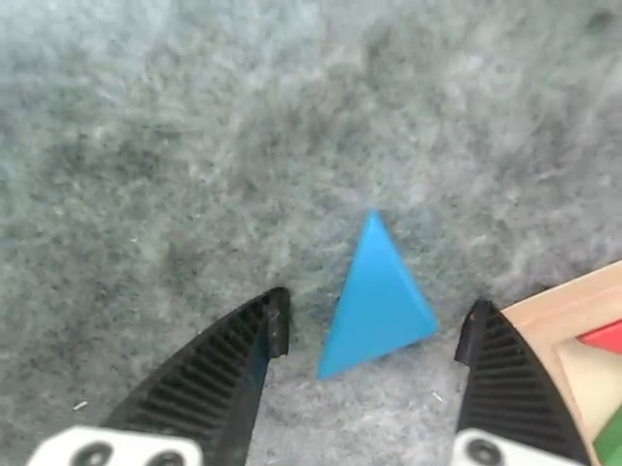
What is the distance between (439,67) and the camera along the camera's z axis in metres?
0.103

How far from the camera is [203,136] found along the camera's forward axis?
4.36 inches

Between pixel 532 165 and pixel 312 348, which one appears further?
pixel 312 348

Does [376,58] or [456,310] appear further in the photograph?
[456,310]

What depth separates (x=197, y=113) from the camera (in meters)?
0.109

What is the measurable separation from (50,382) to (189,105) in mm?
99

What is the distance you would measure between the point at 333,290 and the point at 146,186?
5.8cm

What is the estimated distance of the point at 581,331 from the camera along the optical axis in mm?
113

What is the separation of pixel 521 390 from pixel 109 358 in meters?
0.113

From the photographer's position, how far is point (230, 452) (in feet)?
0.282

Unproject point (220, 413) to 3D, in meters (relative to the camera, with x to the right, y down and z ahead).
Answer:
(-0.017, 0.036, 0.087)

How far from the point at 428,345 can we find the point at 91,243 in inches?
3.92

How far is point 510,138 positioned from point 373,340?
2.49 inches

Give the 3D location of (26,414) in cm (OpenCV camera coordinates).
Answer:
(-9.1, 6.0, 14.3)

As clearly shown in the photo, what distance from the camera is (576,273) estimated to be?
0.119 m

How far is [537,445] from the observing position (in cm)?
7.6

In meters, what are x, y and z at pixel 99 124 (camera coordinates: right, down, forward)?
(-0.052, -0.026, 0.111)

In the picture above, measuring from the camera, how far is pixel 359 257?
0.116 meters

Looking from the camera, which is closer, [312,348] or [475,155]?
[475,155]

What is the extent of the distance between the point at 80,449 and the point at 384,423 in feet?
0.311

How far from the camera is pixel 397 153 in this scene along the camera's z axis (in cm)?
11.0
